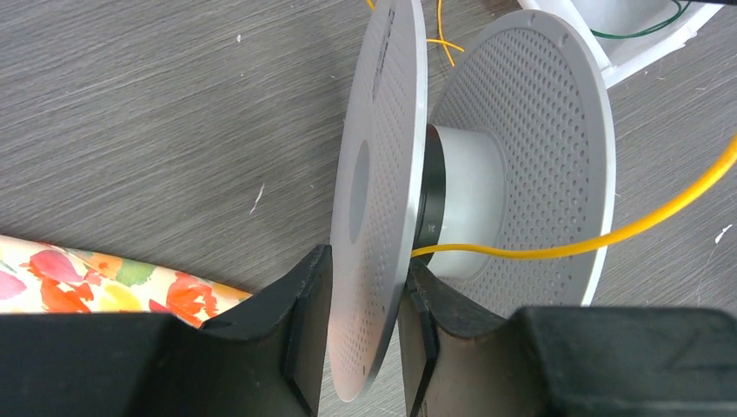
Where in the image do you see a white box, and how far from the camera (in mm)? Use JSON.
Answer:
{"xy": [643, 57], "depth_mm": 282}

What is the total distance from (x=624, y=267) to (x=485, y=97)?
27.0cm

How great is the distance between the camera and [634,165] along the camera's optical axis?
35.4 cm

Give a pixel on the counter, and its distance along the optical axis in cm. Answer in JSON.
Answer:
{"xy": [131, 104], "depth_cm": 26.9}

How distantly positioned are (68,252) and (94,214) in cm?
3.0

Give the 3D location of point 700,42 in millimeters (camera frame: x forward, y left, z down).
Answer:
(372, -333, -169)

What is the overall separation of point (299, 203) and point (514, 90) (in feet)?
0.592

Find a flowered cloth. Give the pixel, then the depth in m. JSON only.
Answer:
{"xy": [87, 281], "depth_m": 0.246}

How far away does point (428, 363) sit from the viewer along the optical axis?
0.217 ft

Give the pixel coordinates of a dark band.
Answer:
[431,200]

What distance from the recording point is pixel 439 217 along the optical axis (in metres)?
0.165

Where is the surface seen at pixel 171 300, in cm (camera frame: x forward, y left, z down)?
(25.8, 13.6, 6.2)

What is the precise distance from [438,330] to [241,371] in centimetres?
3.5

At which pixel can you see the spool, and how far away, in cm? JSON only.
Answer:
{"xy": [522, 130], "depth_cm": 15.5}

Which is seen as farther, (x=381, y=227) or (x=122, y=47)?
(x=122, y=47)

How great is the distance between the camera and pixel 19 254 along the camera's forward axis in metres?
0.237

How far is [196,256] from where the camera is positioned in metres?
0.276

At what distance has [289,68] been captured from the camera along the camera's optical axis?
0.957ft

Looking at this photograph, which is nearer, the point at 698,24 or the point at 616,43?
the point at 698,24

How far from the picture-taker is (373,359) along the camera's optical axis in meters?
0.118

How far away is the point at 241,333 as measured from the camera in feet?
0.220

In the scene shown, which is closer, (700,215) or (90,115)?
(90,115)

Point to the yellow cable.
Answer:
[608,236]
